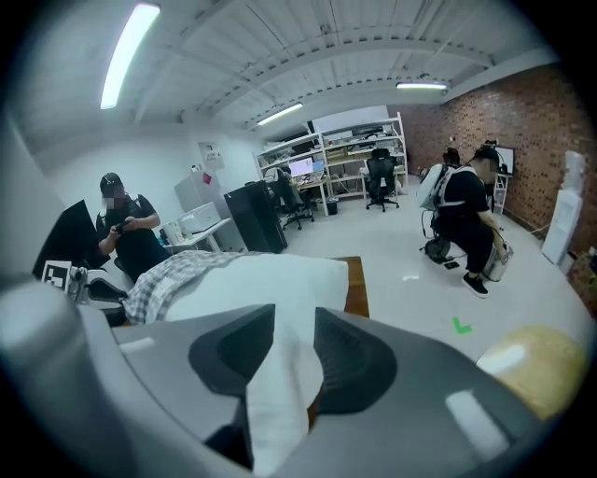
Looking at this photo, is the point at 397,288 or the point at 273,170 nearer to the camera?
the point at 397,288

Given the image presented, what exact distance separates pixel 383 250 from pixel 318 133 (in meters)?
2.900

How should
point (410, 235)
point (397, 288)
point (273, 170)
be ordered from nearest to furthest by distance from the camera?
point (397, 288), point (410, 235), point (273, 170)

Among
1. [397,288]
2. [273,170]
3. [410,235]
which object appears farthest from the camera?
[273,170]

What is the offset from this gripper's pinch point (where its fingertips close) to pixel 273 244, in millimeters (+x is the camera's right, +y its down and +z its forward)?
(-322, 28, 1804)

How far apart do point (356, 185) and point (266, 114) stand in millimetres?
2920

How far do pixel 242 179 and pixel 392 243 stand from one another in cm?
321.8

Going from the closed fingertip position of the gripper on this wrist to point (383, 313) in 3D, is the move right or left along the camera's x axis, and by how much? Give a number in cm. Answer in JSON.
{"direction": "right", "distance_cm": 64.4}

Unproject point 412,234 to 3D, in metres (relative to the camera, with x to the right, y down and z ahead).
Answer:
(1.478, -0.044, 1.513)

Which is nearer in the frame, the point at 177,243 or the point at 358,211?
the point at 177,243

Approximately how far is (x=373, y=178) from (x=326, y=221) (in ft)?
3.748

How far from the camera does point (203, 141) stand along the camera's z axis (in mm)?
2014

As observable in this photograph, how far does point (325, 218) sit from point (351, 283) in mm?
2373

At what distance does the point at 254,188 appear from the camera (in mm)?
1596

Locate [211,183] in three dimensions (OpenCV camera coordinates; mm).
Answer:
(-1317, -835, 1870)

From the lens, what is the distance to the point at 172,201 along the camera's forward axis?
1690mm

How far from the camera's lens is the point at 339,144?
2778 mm

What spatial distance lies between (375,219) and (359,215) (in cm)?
34.6

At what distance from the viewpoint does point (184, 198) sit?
1.756m

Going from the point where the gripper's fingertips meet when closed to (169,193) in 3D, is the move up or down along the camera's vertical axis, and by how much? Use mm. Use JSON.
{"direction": "up", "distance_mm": 729}

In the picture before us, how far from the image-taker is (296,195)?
2.371 m

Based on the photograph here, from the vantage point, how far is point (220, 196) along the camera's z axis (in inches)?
80.20

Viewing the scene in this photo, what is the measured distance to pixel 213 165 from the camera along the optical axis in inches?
87.73

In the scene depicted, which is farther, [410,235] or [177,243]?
[410,235]

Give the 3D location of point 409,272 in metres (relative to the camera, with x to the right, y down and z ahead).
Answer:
(1.036, 0.316, 1.091)

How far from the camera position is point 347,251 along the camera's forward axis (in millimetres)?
1629

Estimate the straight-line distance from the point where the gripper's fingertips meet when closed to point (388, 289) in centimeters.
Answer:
126.1
